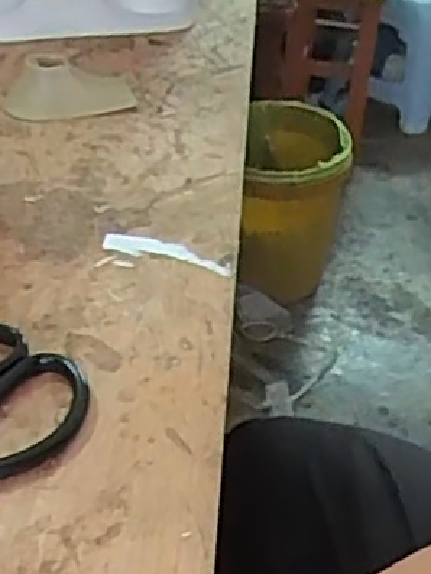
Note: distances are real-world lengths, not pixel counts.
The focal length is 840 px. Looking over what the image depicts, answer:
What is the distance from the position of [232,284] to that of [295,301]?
115.4 cm

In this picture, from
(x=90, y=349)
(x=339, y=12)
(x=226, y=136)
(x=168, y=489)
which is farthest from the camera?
(x=339, y=12)

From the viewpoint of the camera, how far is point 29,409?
35.7cm

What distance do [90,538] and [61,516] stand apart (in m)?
0.015

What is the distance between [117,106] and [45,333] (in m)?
0.251

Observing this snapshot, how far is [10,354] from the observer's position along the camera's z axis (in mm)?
373

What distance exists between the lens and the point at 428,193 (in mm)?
2003

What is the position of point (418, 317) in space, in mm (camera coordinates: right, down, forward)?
(387, 59, 1604)

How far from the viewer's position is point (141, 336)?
1.315ft

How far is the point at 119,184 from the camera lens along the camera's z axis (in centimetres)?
51.8

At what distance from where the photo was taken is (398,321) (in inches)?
62.65

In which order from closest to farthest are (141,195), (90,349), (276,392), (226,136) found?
(90,349)
(141,195)
(226,136)
(276,392)

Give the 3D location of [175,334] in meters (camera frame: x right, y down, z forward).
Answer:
(-0.019, 0.023, 0.403)

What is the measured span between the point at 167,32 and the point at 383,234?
1.193 m

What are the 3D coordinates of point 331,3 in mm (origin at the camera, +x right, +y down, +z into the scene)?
(250, -600, 1904)

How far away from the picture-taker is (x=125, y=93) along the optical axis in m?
0.616

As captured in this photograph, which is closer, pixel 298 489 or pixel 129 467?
pixel 129 467

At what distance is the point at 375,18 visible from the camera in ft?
6.609

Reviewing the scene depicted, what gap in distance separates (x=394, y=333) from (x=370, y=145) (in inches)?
31.72

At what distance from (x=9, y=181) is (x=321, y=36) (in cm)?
159.6

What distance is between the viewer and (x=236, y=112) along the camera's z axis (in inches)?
24.09

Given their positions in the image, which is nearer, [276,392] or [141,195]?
[141,195]

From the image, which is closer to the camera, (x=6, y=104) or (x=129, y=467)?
(x=129, y=467)
